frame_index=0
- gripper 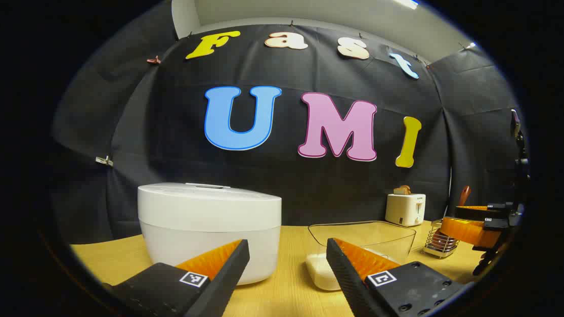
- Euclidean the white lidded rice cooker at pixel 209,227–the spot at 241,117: 54 cm
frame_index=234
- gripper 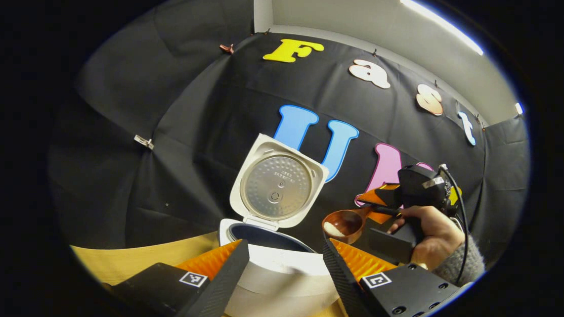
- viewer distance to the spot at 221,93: 71 cm
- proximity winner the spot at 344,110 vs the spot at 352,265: the spot at 352,265
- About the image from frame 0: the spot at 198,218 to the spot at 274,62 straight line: 78 cm
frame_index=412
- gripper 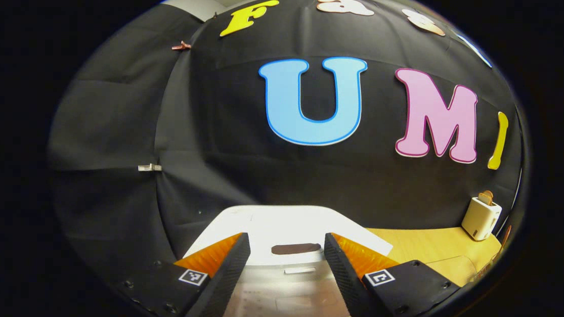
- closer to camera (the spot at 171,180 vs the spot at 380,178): the spot at 380,178
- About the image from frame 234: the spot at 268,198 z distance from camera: 42 cm
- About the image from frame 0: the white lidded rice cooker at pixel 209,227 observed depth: 16 cm
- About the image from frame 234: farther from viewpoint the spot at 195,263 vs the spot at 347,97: the spot at 347,97
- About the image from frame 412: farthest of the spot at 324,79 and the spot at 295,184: the spot at 295,184
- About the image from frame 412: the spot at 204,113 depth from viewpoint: 59 cm
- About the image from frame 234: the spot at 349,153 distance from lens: 58 cm
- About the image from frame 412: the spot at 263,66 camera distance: 46 cm
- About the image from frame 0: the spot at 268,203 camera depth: 21 cm
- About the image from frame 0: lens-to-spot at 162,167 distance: 59 cm
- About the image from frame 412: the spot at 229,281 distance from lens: 7 cm
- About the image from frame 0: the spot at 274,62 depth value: 65 cm
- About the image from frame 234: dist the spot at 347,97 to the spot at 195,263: 77 cm
